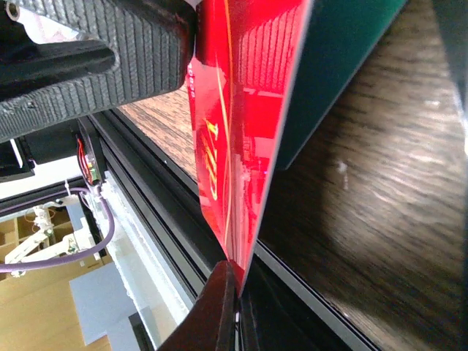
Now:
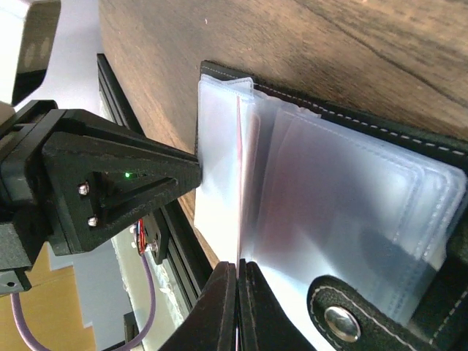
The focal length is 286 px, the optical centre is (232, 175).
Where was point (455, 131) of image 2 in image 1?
out of view
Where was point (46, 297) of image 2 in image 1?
out of view
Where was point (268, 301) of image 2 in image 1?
on the gripper
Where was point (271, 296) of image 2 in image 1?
on the gripper
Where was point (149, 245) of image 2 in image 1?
[92, 166]
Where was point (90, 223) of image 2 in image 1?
out of view
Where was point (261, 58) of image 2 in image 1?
out of view
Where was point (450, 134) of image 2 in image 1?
out of view
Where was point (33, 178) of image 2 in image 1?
out of view
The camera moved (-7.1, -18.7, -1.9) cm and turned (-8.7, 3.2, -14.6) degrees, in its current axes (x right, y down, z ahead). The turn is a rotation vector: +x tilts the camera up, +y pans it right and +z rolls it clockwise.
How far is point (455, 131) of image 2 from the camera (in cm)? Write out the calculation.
In image 1: out of view, so can't triangulate
Depth by eye ~ 6.8 cm
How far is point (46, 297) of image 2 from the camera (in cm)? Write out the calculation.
In image 1: out of view, so can't triangulate
Depth by eye ~ 297.0 cm
